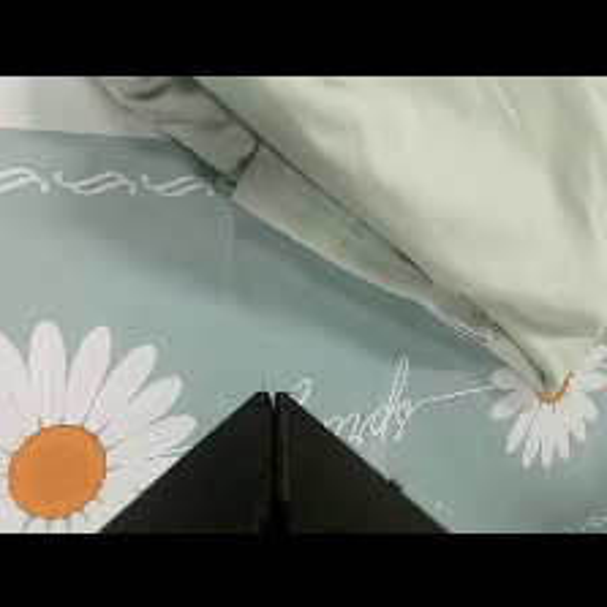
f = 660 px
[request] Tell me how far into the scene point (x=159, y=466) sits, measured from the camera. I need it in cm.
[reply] 27.6
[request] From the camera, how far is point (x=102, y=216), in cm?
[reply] 25.7
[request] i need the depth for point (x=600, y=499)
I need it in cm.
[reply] 46.9
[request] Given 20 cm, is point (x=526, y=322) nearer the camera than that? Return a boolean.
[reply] False
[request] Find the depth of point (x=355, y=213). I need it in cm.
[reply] 32.8
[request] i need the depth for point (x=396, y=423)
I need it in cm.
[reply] 35.2
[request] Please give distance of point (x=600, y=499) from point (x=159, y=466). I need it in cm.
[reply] 34.1
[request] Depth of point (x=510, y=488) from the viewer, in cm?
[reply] 41.1
